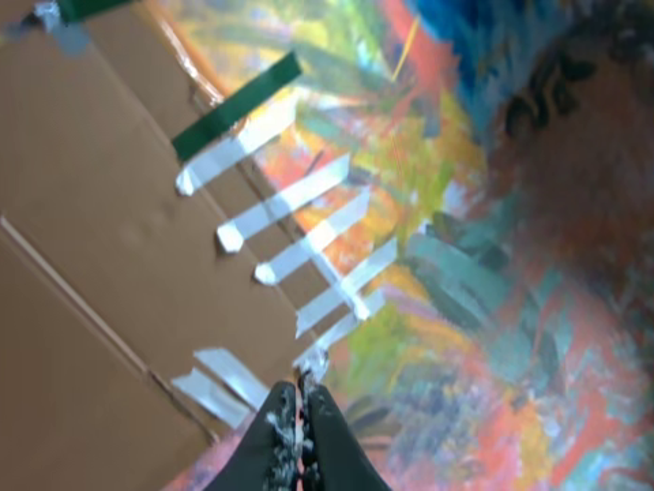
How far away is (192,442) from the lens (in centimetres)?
90.8

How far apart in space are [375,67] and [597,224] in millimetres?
873

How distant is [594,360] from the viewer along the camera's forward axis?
146.0 cm

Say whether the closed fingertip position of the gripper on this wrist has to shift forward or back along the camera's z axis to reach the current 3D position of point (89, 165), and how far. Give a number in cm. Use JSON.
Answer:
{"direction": "forward", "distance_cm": 66.9}

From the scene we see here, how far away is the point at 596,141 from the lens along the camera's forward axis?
1338 mm

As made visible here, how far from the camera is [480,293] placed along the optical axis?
122.6 cm

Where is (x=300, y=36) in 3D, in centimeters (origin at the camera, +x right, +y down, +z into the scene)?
(-5.6, -43.8, 92.4)

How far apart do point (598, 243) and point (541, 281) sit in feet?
0.812

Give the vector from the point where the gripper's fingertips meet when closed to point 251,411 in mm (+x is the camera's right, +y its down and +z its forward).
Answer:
(-160, 328, 864)

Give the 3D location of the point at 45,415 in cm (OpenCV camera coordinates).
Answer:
(-51.6, 31.1, 78.1)

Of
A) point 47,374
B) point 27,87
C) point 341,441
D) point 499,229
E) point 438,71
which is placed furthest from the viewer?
point 499,229

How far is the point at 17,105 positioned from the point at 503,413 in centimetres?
141.0

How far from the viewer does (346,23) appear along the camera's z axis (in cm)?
97.0

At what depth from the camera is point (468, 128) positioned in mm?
1144

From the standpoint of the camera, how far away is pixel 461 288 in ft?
3.916

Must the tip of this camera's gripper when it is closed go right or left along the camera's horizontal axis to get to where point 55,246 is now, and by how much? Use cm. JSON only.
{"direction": "left", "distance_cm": 47.3}

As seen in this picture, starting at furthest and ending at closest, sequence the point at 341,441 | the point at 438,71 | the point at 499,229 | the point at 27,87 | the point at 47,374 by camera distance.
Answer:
1. the point at 499,229
2. the point at 438,71
3. the point at 47,374
4. the point at 27,87
5. the point at 341,441

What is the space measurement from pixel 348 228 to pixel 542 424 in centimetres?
94.7

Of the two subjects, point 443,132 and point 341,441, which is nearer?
point 341,441

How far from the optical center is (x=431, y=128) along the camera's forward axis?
1.094 metres

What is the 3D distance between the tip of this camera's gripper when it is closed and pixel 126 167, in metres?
0.804

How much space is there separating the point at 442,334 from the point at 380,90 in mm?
638

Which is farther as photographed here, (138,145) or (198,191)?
(198,191)

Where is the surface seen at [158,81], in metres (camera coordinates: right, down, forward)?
(-0.311, -0.303, 0.801)

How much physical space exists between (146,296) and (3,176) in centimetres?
31.4

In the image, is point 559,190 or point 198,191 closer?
point 198,191

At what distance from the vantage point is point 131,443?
33.61 inches
